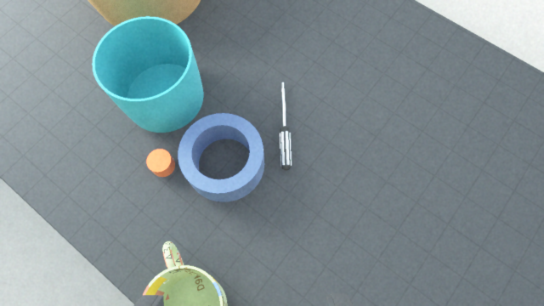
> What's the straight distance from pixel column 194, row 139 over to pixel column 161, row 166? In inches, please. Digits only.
2.4
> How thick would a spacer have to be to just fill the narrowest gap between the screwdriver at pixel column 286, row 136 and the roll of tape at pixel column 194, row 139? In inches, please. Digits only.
0.9
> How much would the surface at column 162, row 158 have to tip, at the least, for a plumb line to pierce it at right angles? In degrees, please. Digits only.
0
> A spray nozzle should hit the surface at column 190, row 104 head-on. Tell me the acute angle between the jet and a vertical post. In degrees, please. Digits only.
87
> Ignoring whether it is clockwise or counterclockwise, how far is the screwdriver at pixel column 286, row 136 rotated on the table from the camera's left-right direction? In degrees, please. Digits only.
89
